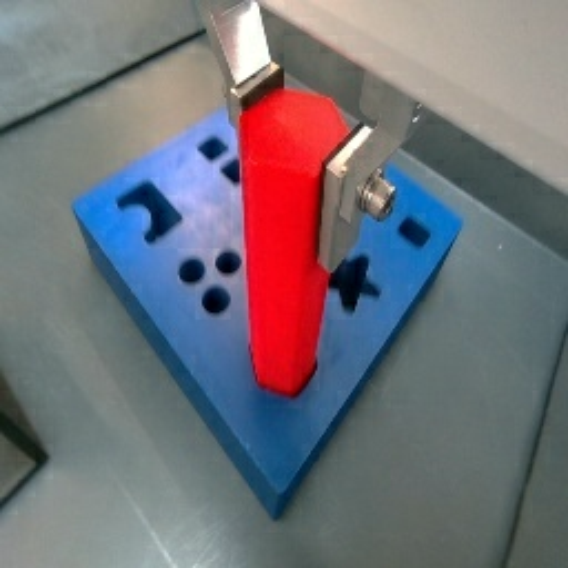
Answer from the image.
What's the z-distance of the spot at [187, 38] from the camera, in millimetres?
517 mm
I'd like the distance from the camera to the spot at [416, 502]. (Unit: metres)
0.231 m
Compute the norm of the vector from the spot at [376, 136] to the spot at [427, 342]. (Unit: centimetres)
21.6 cm
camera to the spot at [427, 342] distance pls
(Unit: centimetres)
29.3 cm
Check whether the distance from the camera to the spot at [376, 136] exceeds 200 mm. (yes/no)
no
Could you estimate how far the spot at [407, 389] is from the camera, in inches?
10.6 in
